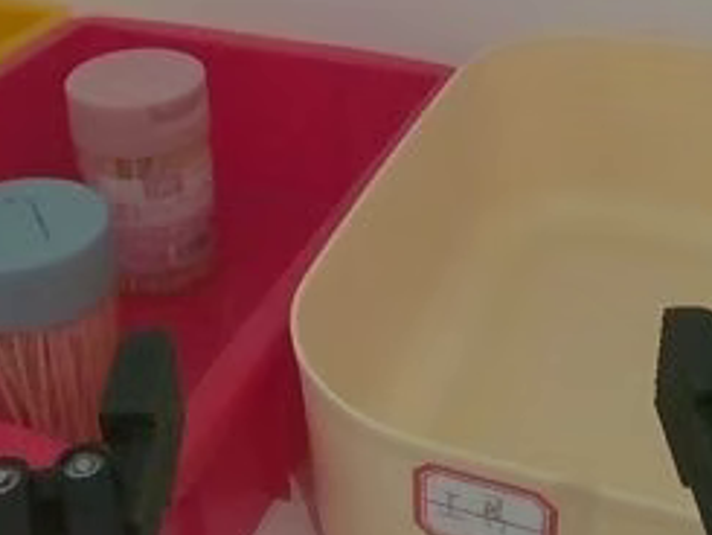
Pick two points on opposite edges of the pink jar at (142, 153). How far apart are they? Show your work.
Real size ≈ 8.9 cm
Edge pixels: (131, 50), (158, 293)
Apparent size = √((158 - 131)² + (293 - 50)²) = 244 px
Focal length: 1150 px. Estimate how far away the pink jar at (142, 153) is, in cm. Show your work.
Distance = focal length × real size / apparent size = 1150 × 8.9 / 244 = 41.9 cm
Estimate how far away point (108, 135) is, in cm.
38.7
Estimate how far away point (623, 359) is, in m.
0.397
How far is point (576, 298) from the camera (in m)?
0.426
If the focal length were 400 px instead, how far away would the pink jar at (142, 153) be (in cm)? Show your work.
Distance = focal length × real size / apparent size = 400 × 8.9 / 244 = 14.6 cm
